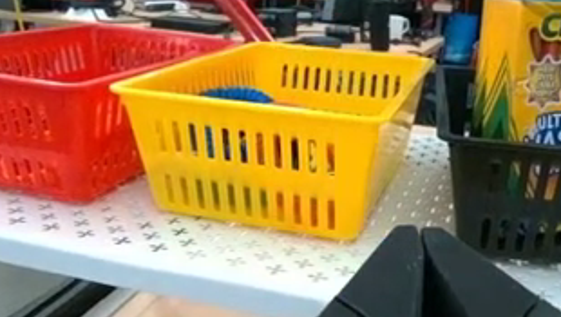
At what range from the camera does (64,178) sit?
265 mm

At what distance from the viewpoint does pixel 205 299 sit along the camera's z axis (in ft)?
0.720

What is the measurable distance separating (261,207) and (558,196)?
4.58 inches

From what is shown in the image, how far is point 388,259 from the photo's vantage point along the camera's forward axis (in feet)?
0.288

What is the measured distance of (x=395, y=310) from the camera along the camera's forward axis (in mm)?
71

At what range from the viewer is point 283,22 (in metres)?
2.338

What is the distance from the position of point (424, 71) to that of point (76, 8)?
99.79 inches

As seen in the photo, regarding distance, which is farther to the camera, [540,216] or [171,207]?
[171,207]

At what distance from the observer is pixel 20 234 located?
0.804 feet

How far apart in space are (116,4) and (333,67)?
99.87 inches

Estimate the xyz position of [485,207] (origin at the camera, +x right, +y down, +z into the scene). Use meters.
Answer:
(0.077, 0.018, 0.210)

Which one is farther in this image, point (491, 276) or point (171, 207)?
point (171, 207)

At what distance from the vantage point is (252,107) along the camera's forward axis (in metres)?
0.221

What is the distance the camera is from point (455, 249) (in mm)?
90

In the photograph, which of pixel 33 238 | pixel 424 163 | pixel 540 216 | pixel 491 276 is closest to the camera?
pixel 491 276

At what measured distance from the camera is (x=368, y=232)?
0.249 m

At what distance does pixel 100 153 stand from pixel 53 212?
0.102 ft

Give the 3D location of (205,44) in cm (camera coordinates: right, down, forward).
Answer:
(-4.5, -7.1, 37.3)

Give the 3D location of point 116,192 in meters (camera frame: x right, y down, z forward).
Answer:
(-0.074, 0.016, 0.283)

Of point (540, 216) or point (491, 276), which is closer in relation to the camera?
point (491, 276)

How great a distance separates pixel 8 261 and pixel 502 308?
0.726 feet

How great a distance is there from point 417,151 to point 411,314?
297mm

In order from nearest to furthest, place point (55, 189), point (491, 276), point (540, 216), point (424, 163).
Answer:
point (491, 276) → point (540, 216) → point (55, 189) → point (424, 163)
